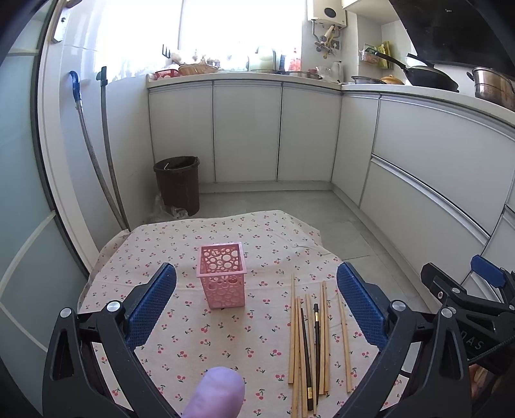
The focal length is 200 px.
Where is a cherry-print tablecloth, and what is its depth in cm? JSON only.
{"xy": [225, 334], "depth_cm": 28.4}
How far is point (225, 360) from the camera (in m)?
0.242
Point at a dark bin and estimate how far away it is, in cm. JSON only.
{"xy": [179, 185], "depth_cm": 94.3}
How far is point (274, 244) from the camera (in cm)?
48.6
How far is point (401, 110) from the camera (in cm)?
59.8
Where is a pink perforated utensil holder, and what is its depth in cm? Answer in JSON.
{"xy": [222, 277], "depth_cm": 28.9}
